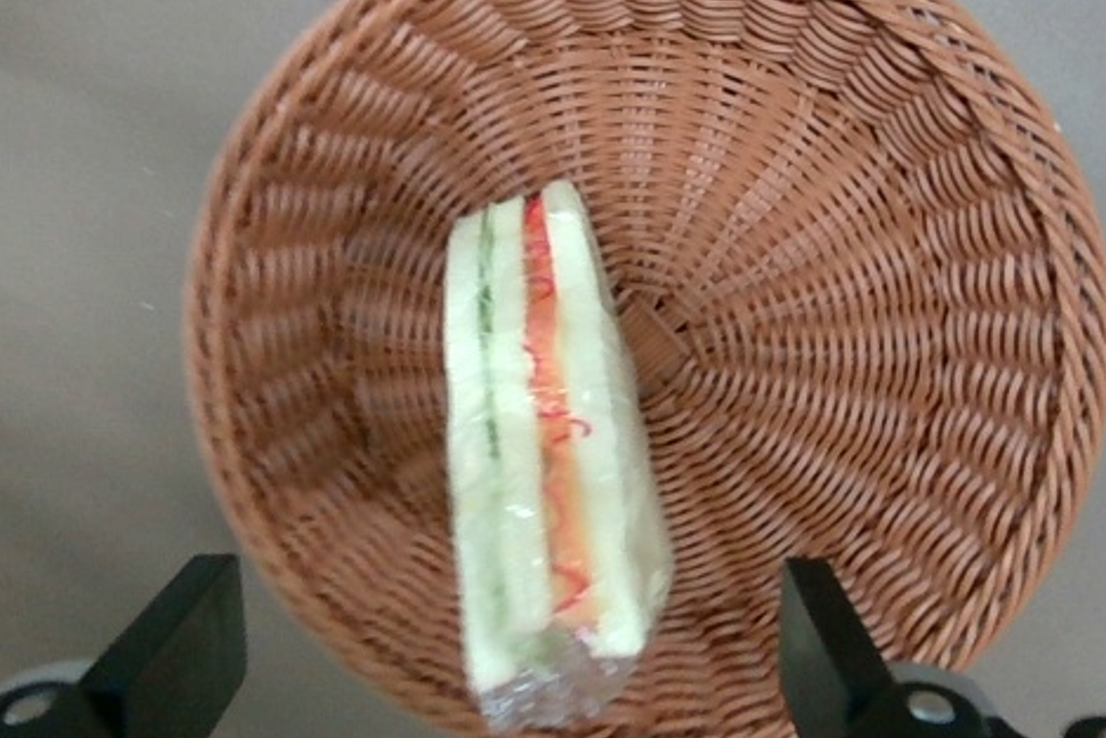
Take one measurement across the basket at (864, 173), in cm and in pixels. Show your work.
Real size: about 29.0 cm
Edges: (250, 549), (1046, 113)
Size in pixels = sqrt((1046 - 250)^2 + (549 - 113)^2) = 908 px
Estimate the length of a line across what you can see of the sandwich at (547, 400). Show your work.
Real size: about 15.5 cm
Edges: (528, 196), (578, 717)
Size in pixels = sqrt((578 - 528)^2 + (717 - 196)^2) = 523 px
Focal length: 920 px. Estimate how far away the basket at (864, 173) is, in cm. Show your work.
Depth = focal length * real size / size in pixels = 920 * 29.0 / 908 = 29.4 cm
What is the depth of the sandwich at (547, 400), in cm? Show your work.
Depth = focal length * real size / size in pixels = 920 * 15.5 / 523 = 27.3 cm
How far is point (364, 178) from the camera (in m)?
0.322
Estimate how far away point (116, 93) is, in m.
0.342
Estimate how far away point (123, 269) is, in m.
0.357
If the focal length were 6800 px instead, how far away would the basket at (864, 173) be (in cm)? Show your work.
Depth = focal length * real size / size in pixels = 6800 * 29.0 / 908 = 217.2 cm
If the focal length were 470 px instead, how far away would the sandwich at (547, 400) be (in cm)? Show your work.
Depth = focal length * real size / size in pixels = 470 * 15.5 / 523 = 13.9 cm
